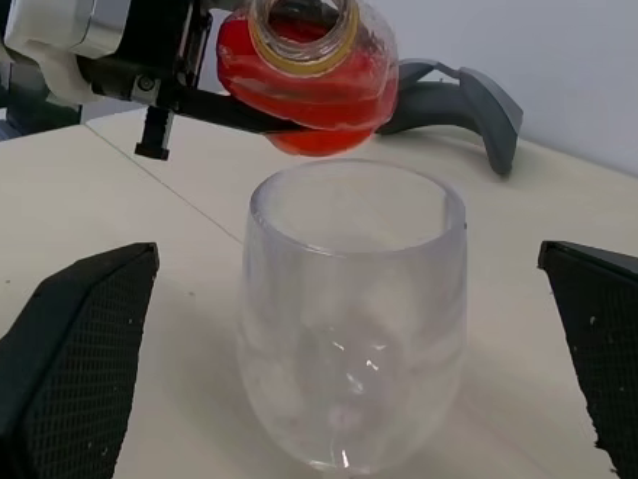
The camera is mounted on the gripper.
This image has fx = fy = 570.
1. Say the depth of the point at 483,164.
605 mm.
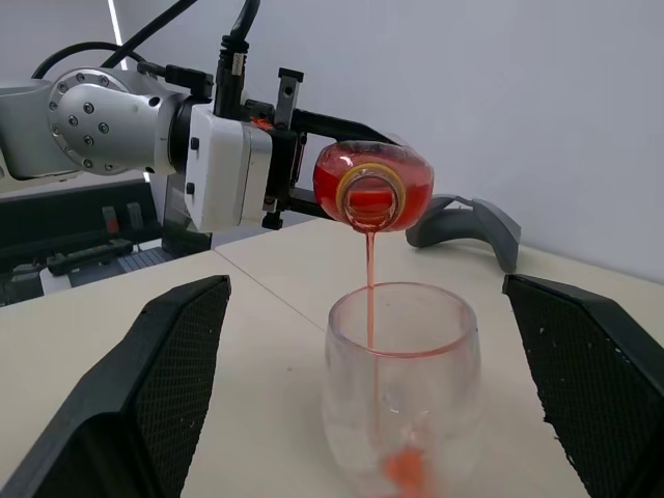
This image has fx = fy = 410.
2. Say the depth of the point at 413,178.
200 mm.
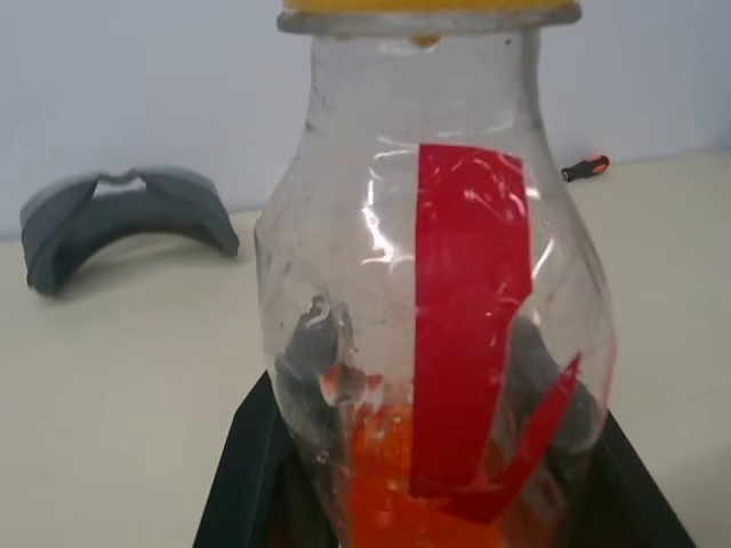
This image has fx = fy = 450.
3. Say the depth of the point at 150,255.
402 mm.
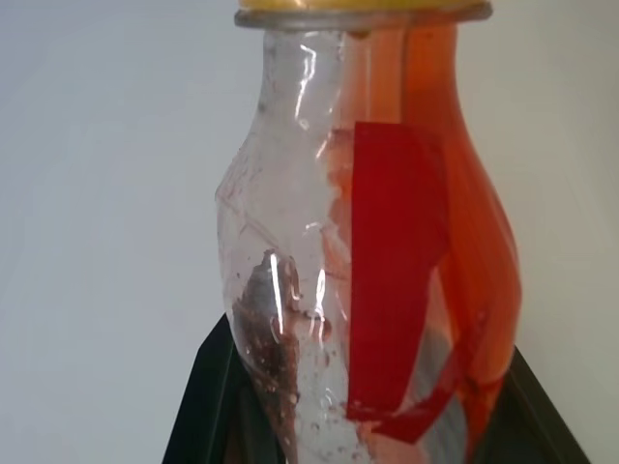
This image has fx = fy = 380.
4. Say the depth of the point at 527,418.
63 mm.
